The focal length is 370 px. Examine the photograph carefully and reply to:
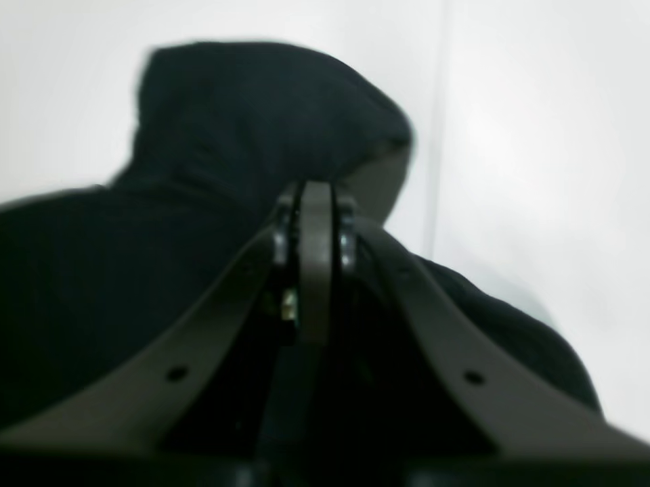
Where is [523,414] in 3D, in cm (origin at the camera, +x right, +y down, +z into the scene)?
(2.7, 2.4, 5.1)

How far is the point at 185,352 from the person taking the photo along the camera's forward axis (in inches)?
2.46

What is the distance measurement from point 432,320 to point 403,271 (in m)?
0.017

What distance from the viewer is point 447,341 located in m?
0.065

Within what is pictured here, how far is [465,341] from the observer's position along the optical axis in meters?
0.065

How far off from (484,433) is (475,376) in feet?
0.038

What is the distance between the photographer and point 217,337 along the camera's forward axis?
0.216 ft

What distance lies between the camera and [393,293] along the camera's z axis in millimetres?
78

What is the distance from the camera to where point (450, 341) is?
6.5 cm

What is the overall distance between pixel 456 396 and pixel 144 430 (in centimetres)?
4.3

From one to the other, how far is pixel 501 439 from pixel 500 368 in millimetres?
14

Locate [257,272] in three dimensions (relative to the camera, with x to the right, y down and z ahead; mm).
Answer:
(-15, 7, 85)

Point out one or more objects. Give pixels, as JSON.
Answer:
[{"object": "bunched black T-shirt", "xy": [58, 270]}]

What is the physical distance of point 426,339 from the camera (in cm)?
6.5

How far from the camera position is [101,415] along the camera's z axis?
0.050m
